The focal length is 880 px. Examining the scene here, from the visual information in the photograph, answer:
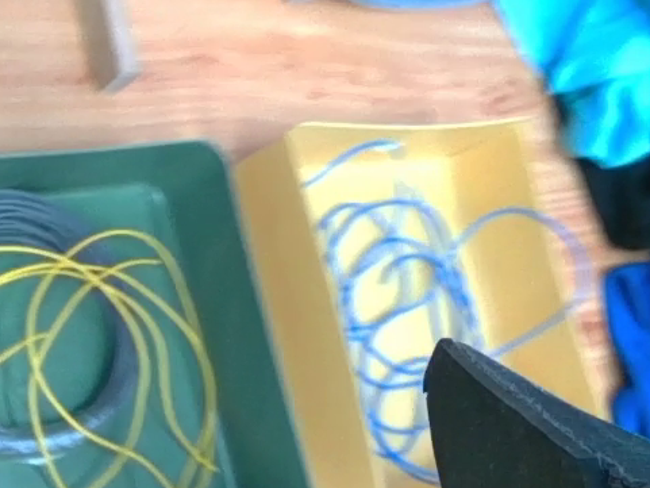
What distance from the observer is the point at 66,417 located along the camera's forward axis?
368 millimetres

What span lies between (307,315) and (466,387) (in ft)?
1.021

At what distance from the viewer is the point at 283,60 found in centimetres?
53.0

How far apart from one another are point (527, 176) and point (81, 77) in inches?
10.82

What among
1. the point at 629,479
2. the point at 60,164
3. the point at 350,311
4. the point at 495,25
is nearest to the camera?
the point at 629,479

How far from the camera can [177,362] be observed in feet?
1.404

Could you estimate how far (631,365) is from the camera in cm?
64.6

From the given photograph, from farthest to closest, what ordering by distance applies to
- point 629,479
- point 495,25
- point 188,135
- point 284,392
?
1. point 495,25
2. point 188,135
3. point 284,392
4. point 629,479

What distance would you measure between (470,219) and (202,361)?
0.229m

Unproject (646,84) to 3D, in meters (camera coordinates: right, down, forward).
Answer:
(0.225, -0.114, 0.670)

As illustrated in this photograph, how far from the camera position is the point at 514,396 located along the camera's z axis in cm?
11.8

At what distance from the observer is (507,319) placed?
568 mm

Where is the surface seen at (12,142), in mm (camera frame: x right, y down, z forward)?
(-149, -49, 403)

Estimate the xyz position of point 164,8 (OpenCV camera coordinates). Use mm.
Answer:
(-90, -131, 482)

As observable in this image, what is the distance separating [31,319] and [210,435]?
0.108 meters

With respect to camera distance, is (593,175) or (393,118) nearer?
(393,118)

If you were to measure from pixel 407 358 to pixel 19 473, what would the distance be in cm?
24.3

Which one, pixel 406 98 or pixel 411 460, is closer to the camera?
pixel 411 460

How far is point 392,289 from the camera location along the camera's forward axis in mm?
533

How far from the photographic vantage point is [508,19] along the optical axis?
68.5 centimetres

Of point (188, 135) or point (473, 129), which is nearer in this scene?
point (188, 135)

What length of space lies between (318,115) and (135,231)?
155 mm

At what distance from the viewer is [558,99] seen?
696 mm
